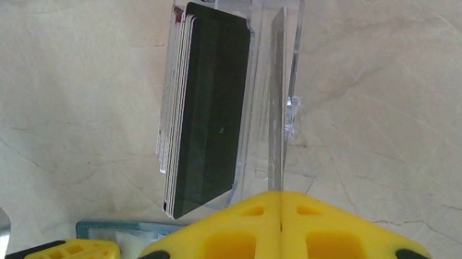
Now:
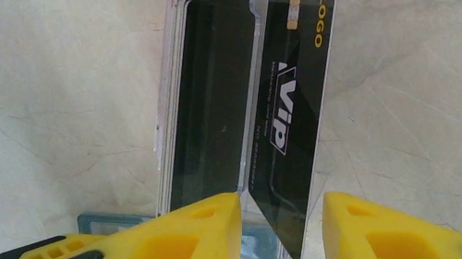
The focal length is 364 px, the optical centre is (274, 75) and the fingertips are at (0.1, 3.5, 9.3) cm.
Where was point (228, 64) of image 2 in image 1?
[226, 73]
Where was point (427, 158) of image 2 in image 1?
[403, 161]
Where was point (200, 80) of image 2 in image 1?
[203, 86]
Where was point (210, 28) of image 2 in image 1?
[211, 42]
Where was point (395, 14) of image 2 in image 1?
[372, 32]
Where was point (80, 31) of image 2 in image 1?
[85, 47]
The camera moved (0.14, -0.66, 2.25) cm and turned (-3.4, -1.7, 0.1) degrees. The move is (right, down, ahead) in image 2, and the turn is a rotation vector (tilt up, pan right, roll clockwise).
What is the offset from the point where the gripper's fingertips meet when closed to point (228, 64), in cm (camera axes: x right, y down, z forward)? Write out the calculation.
Match in image 1: (226, 73)
Lens distortion: small
Without the rotation = (226, 73) rotated by (3.4, 1.7, -0.1) degrees = (237, 51)
Shift in y = 51 - 64 = -13 px
Pixels from centre = 51 - 75 = -24 px
Depth = (focal length * move down - pixels from centre * move ahead) / shift = (364 * (-0.66) - (-24) * 2.25) / (-13) = (-240.24 - (-54)) / (-13) = -186.24 / (-13) = 14.3 cm
Right of the camera = (x - centre x) * depth / focal length = (228 - 274) * 14.3 / 364 = -1.8 cm
Down from the camera = (y - centre y) * depth / focal length = (64 - 75) * 14.3 / 364 = -0.4 cm
From the fingertips = (right, down, depth) - fingertips = (-1.8, -0.4, 14.3) - (0.1, 3.5, 9.3) = (-1.9, -3.9, 5.0) cm
If I closed now, would that point be between the fingertips? no
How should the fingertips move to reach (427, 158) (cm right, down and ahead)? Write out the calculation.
Match in image 1: (403, 161)
Lens distortion: small
Without the rotation = (403, 161) rotated by (3.4, 1.7, -0.1) degrees = (414, 139)
Shift in y = 139 - 158 = -19 px
Pixels from centre = 139 - 75 = 64 px
Depth = (focal length * move down - pixels from centre * move ahead) / shift = (364 * (-0.66) - 64 * 2.25) / (-19) = (-240.24 - 144) / (-19) = -384.24 / (-19) = 20.2 cm
Right of the camera = (x - centre x) * depth / focal length = (427 - 274) * 20.2 / 364 = 8.5 cm
Down from the camera = (y - centre y) * depth / focal length = (158 - 75) * 20.2 / 364 = 4.6 cm
From the fingertips = (right, down, depth) - fingertips = (8.5, 4.6, 20.2) - (0.1, 3.5, 9.3) = (8.4, 1.1, 10.9) cm
If I closed now, would that point be between the fingertips? no
